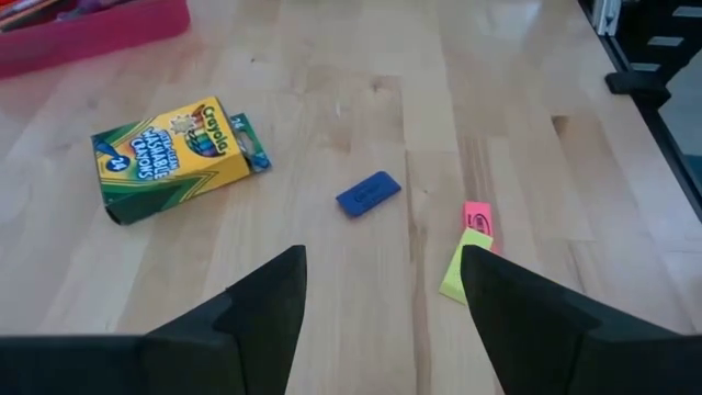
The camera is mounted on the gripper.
Prompt: Which has the shorter real-world length, the green-yellow crayon box located at 169,157 or the small blue eraser located at 378,187?
Response: the small blue eraser

Prompt: What horizontal direction, left or right, takes the pink eraser located at 476,209 to the green-yellow crayon box located at 169,157 in this picture?
Response: left

Prompt: Work out the camera-relative left/right, up/down and forward/back move that takes the pink eraser located at 476,209 to the spot where the small blue eraser located at 378,187 is.
Response: 73 millimetres to the left, then 17 millimetres up, then 9 millimetres forward

